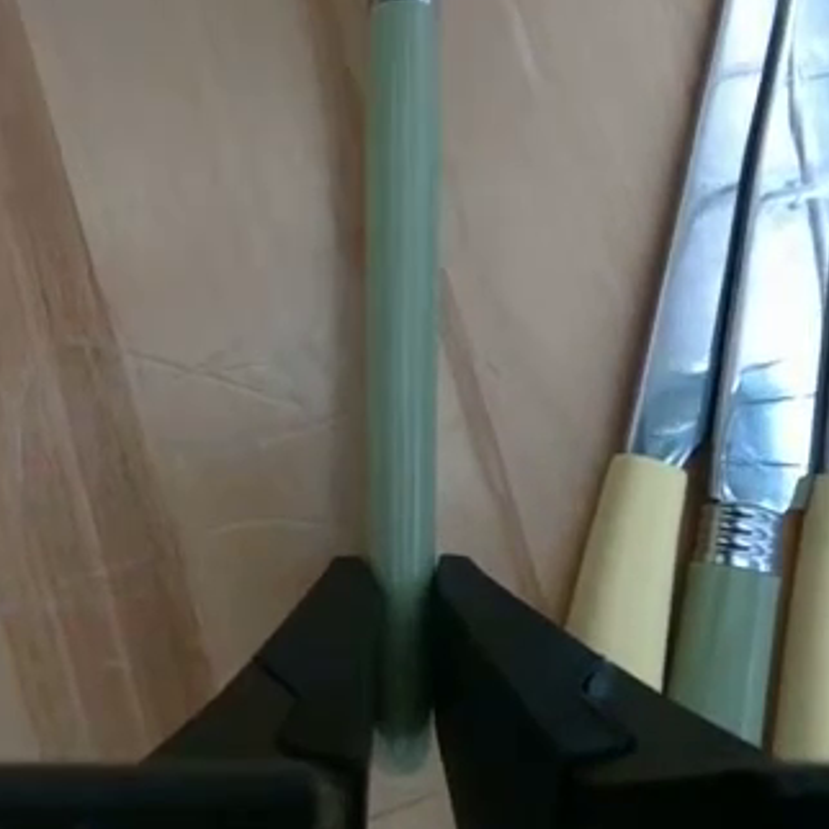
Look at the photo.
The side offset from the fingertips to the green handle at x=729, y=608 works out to 42 millimetres to the right.
